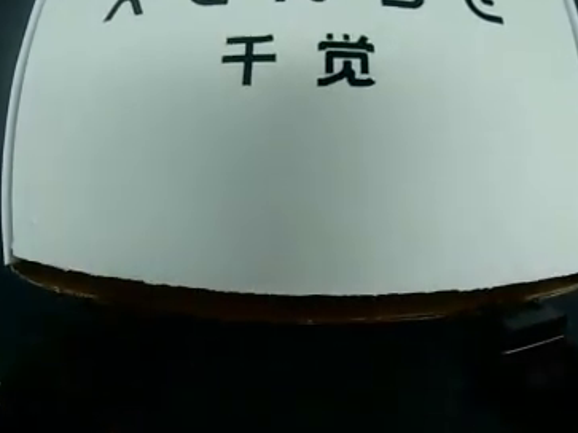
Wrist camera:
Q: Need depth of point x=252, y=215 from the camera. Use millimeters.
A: 84 millimeters.
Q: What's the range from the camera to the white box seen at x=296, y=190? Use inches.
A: 3.3 inches.
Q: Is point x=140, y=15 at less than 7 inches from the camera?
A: Yep.
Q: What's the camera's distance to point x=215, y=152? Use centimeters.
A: 8.5 centimeters.
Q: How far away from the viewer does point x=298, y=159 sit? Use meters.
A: 0.084 meters.
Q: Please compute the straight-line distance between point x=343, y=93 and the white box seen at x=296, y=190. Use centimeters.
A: 2.8 centimeters.
